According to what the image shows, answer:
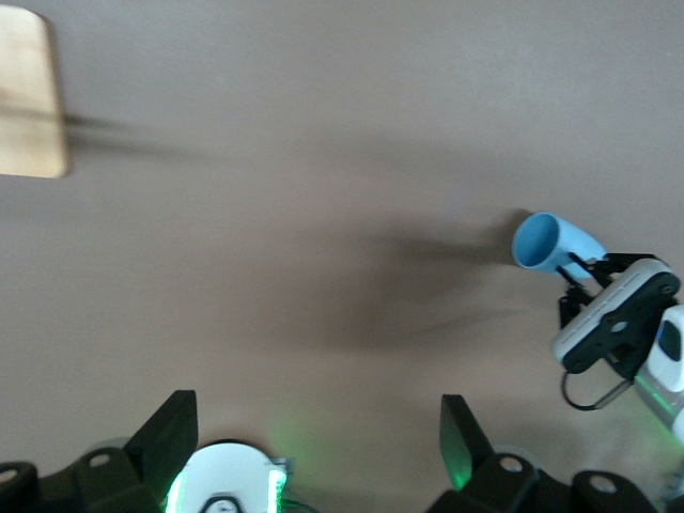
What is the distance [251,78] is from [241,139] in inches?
2.62

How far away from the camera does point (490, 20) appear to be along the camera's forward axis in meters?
0.467

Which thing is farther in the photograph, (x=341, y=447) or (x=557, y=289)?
(x=341, y=447)

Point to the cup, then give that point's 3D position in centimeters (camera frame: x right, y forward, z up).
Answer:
[547,244], at (26.8, 54.7, 2.2)

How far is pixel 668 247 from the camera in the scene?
2.107 feet

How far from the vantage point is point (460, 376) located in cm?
67.3

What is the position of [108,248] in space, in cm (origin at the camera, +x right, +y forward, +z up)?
(-28.6, 49.6, 1.5)

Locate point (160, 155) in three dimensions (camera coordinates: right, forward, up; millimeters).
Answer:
(-208, 465, 119)

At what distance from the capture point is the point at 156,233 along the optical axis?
499 millimetres

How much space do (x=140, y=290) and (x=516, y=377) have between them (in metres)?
0.598

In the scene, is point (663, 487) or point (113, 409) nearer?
point (113, 409)

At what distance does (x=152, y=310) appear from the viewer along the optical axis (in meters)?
0.537

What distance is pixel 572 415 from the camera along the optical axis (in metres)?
0.760

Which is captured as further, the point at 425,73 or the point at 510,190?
the point at 510,190

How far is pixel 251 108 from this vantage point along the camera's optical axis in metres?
0.462

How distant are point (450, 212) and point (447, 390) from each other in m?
0.308

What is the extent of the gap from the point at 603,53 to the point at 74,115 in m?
0.617

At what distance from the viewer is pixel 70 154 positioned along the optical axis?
44.9 centimetres
